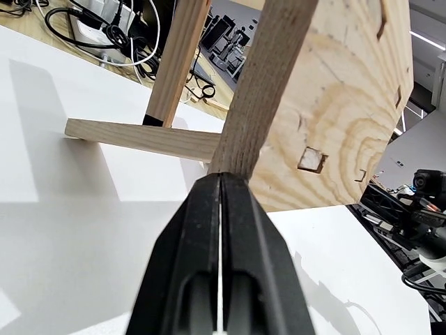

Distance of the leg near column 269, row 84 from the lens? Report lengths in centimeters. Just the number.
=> 9.0
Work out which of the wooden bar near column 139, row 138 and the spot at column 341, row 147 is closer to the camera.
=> spot at column 341, row 147
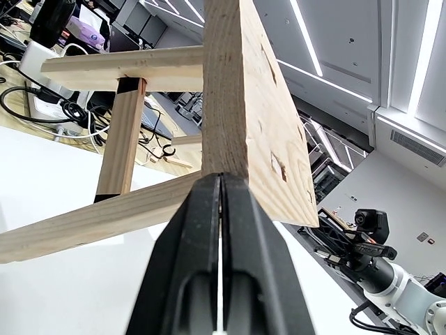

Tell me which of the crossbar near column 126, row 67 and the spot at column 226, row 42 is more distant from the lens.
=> crossbar near column 126, row 67
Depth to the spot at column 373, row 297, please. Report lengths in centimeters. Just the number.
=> 29.5
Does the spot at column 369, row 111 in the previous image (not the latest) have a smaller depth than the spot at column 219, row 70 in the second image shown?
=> no
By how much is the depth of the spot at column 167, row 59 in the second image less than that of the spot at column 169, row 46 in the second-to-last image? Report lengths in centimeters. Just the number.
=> 2.8
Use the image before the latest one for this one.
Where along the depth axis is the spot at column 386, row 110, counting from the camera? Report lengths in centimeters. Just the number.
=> 16.5
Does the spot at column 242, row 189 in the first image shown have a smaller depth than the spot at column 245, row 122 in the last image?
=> yes
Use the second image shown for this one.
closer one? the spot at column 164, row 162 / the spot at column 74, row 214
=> spot at column 74, row 214
